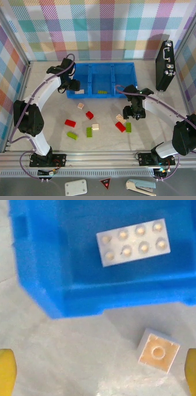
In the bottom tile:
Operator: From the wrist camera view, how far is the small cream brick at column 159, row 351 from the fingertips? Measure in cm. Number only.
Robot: 14.4
